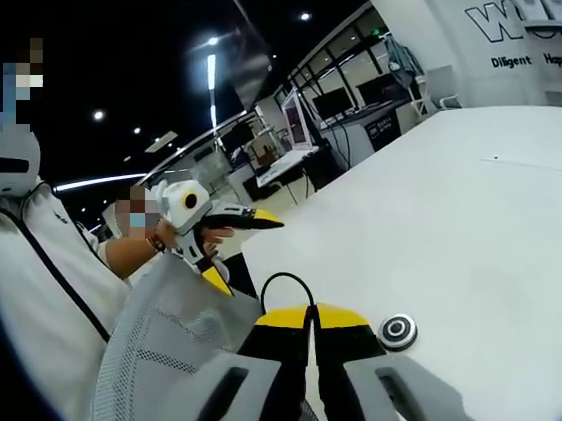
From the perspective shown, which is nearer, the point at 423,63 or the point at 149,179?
the point at 423,63

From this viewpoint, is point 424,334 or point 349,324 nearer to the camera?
point 349,324

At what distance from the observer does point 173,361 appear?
0.168 metres

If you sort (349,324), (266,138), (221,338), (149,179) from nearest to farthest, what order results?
1. (349,324)
2. (221,338)
3. (266,138)
4. (149,179)

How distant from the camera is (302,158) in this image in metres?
0.751

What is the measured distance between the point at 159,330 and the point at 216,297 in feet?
0.452

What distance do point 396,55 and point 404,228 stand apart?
2.338 meters

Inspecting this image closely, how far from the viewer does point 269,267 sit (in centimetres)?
45.4

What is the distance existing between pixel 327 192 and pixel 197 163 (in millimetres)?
4933

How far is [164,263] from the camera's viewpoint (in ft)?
0.993

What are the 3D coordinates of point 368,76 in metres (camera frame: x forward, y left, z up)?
(2.982, -1.492, 2.393)

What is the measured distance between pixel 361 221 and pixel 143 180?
5.745 m

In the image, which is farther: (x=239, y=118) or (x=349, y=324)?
(x=239, y=118)

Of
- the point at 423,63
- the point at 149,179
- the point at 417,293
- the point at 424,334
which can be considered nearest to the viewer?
the point at 424,334

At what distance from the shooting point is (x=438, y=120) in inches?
27.32

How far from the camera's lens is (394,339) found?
16.5cm

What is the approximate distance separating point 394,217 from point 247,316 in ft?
1.077

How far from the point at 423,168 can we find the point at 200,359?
60.1 centimetres

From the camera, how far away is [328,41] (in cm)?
308.9

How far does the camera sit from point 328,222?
488 millimetres

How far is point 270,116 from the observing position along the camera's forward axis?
15.146ft

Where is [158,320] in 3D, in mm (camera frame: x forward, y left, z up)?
(206, 156, -136)

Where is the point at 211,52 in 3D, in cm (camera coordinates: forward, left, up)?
(244.4, 114.2, 236.9)
